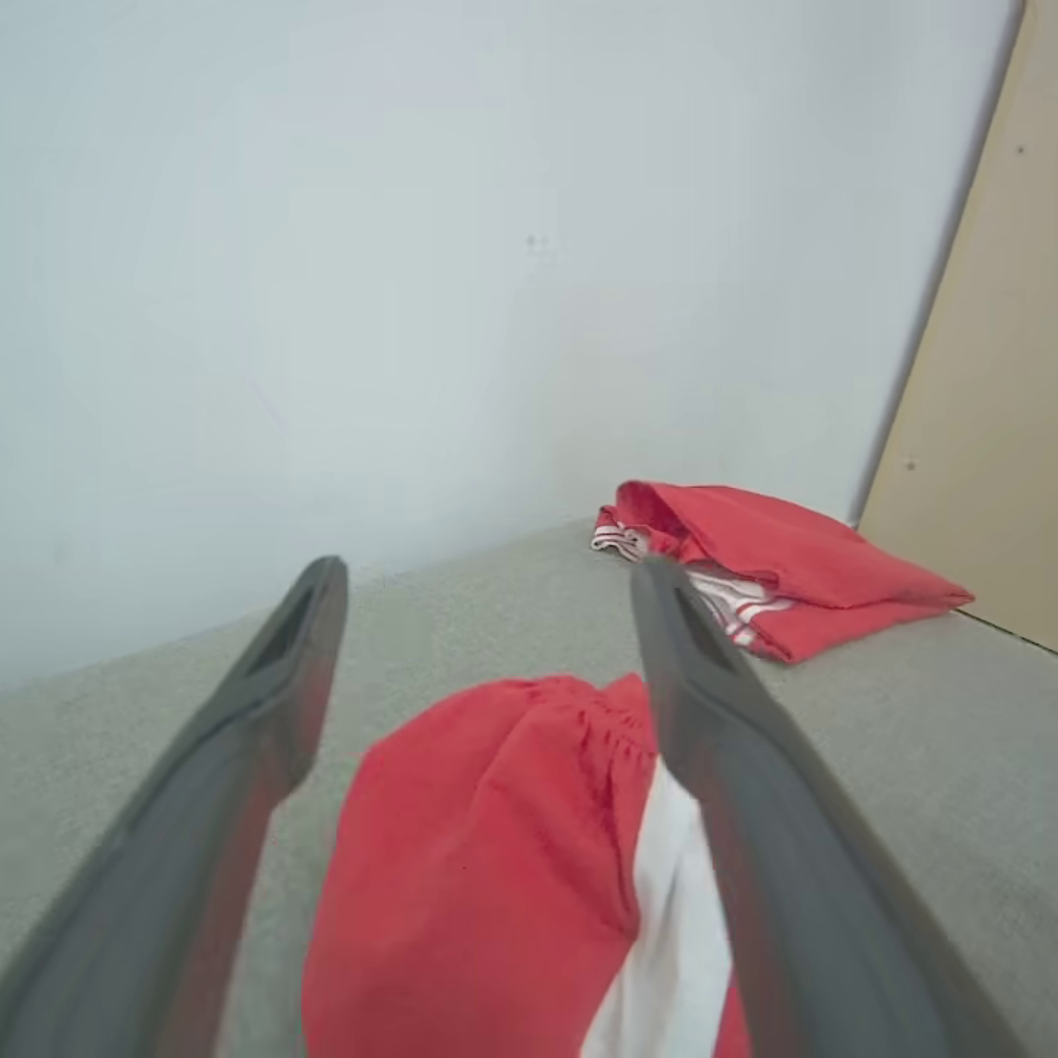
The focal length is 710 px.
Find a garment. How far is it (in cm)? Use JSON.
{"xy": [807, 589], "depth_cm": 44.3}
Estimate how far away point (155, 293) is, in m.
0.438
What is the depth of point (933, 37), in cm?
82.7
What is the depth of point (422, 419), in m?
0.602
